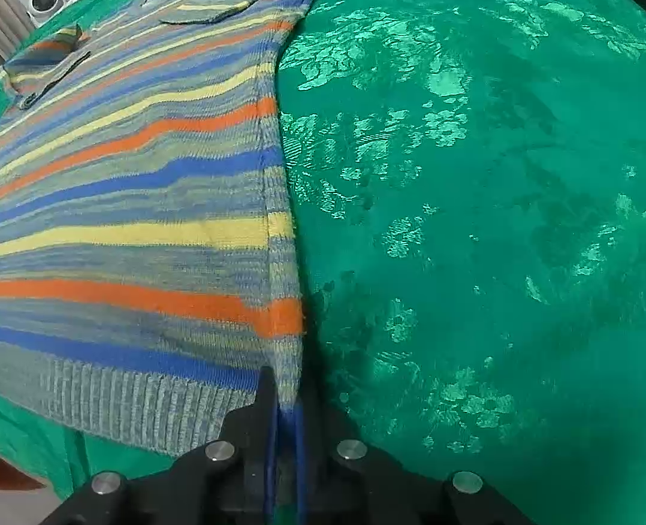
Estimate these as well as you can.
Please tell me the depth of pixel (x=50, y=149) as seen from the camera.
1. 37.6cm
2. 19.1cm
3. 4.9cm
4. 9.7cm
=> 2.
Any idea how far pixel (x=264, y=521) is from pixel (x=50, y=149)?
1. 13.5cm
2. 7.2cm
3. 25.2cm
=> 3.
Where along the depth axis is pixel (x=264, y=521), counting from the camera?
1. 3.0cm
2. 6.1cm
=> 2.
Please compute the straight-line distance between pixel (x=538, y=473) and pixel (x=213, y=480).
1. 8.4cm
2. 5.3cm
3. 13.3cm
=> 1.
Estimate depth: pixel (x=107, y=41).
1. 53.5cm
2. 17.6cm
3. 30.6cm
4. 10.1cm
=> 3.
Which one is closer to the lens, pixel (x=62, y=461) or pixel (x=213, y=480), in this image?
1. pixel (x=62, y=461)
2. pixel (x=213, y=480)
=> 2.
